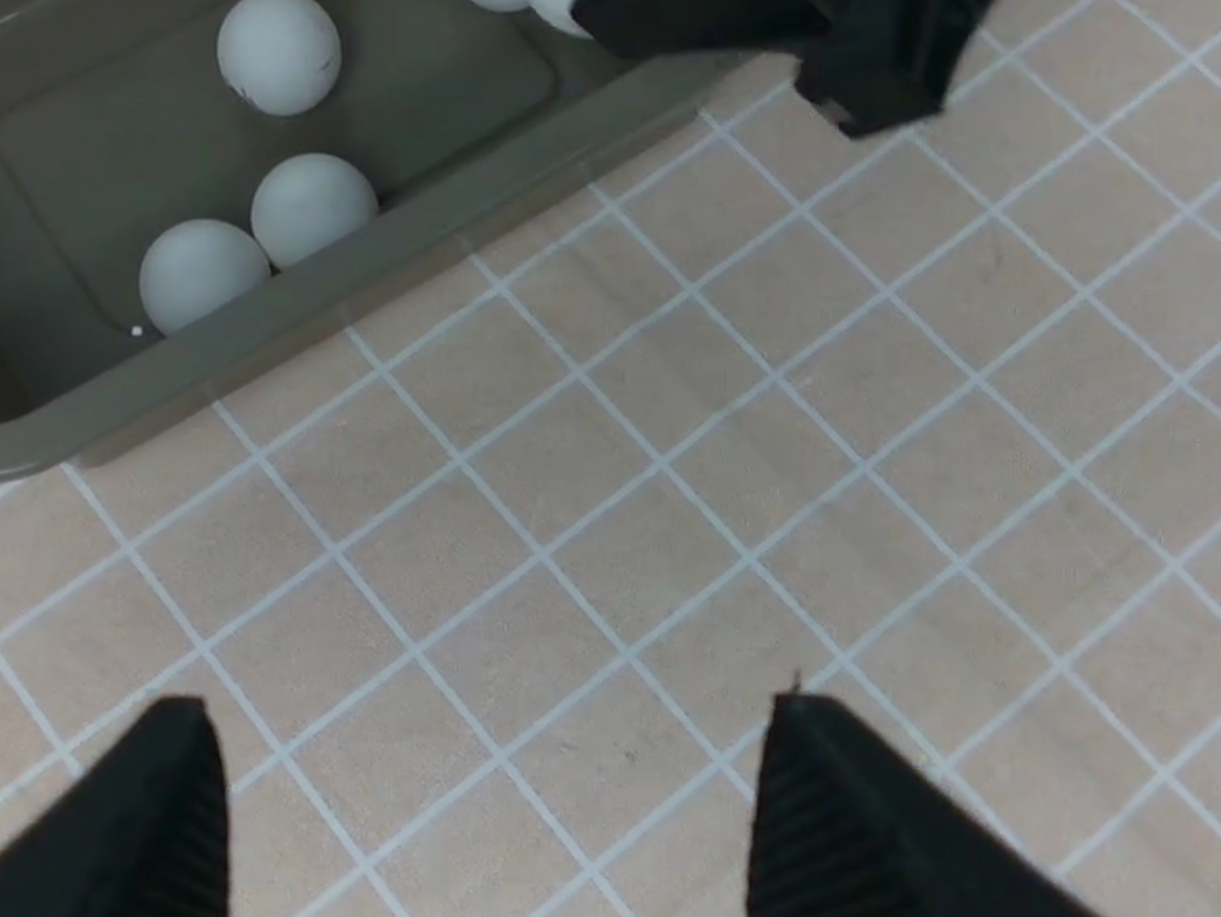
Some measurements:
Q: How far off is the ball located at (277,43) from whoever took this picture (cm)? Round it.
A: 47 centimetres, roughly.
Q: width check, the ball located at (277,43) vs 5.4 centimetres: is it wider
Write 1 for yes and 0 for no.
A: 0
